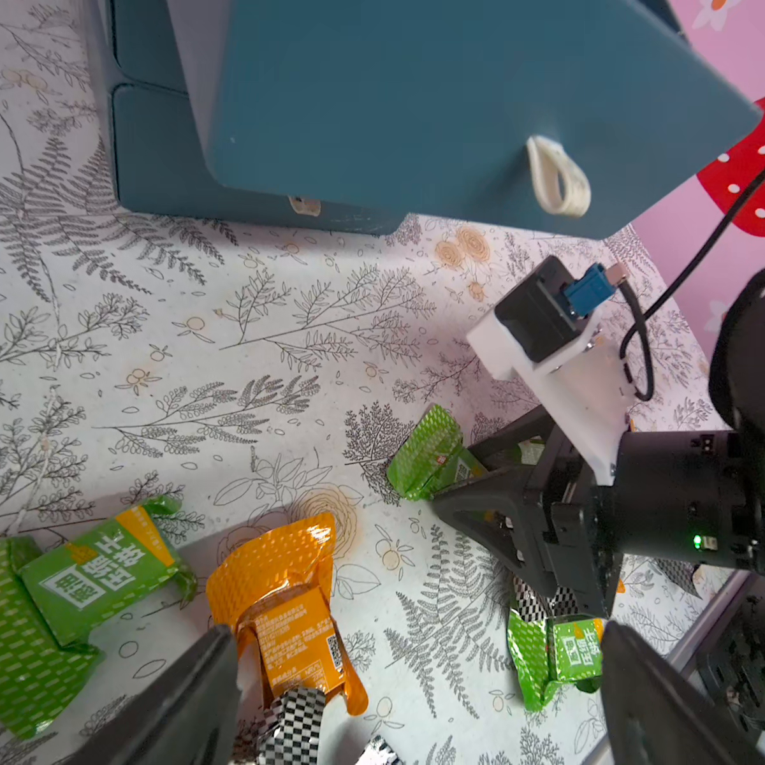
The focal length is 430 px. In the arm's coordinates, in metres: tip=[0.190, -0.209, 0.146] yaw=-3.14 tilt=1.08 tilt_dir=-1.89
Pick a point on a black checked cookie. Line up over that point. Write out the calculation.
Black checked cookie: pixel (294, 721)
Spot straight below the gripper: (289, 650)
Offset right in the image ≈ 0.004 m
Offset up in the image ≈ -0.023 m
Image right, in the arm's axes = (cos(yaw), sin(yaw)) = (cos(-3.14), sin(-3.14)) = (-1.000, -0.002)
Image up, in the arm's axes = (-sin(yaw), cos(yaw)) = (0.002, -1.000)
Move = offset right × image right + offset up × image up = 0.004 × (-1.000, -0.002) + (-0.023) × (0.002, -1.000) = (-0.004, 0.023) m
Target = tip + move = (0.190, -0.209) + (-0.004, 0.023) = (0.186, -0.186) m
Distance to move = √((-0.004)² + 0.023²) = 0.023 m
Already lined up (within 0.02 m)? 0.023 ≥ 0.02, so no
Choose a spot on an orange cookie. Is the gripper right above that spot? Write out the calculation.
Orange cookie: pixel (287, 597)
Spot straight below the gripper: (289, 650)
Offset right in the image ≈ -0.004 m
Offset up in the image ≈ 0.020 m
Image right, in the arm's axes = (cos(yaw), sin(yaw)) = (cos(-3.14), sin(-3.14)) = (-1.000, -0.002)
Image up, in the arm's axes = (-sin(yaw), cos(yaw)) = (0.002, -1.000)
Move = offset right × image right + offset up × image up = -0.004 × (-1.000, -0.002) + 0.020 × (0.002, -1.000) = (0.004, -0.020) m
Target = tip + move = (0.190, -0.209) + (0.004, -0.020) = (0.194, -0.229) m
Distance to move = √(0.004² + (-0.020)²) = 0.02040 m
Lined up (within 0.02 m)? 0.02040 ≥ 0.02, so no
